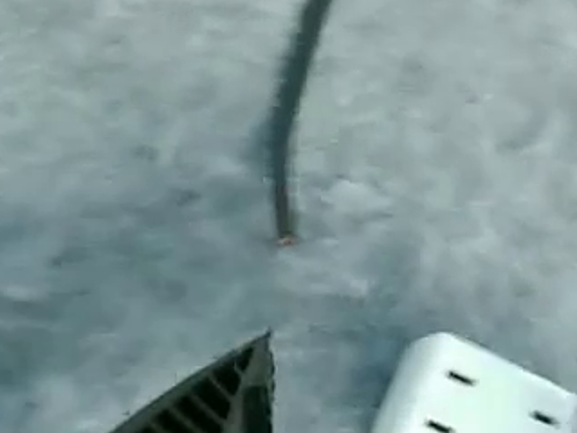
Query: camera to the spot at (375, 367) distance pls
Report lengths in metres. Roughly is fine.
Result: 0.23 m.
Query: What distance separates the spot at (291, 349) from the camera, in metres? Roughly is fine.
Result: 0.25 m from the camera.
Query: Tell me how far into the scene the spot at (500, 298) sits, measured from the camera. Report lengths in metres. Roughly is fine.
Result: Around 0.23 m.
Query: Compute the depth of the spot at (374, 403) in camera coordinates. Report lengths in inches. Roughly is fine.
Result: It's roughly 9 in from the lens.
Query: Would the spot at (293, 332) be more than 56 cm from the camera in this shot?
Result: no
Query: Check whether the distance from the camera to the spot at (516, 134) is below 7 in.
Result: no
